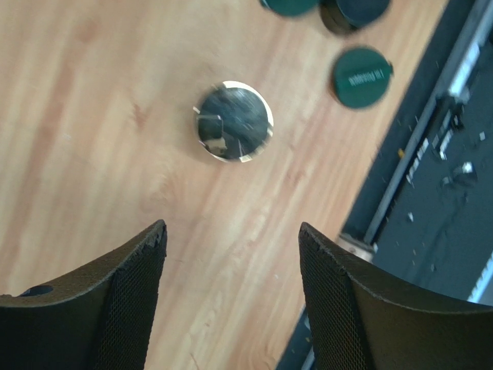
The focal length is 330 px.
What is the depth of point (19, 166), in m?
0.268
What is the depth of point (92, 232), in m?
0.283
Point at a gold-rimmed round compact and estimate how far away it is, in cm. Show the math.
Pixel: (234, 126)
Endpoints: (205, 97), (263, 149)
Span in pixels = √((263 - 205)² + (149 - 97)²) = 78 px
Physical span ≈ 5.5 cm
Distance from the camera = focal length · physical span / span in pixels = 330 · 5.5 / 78 = 23.3 cm
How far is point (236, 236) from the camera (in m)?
0.298
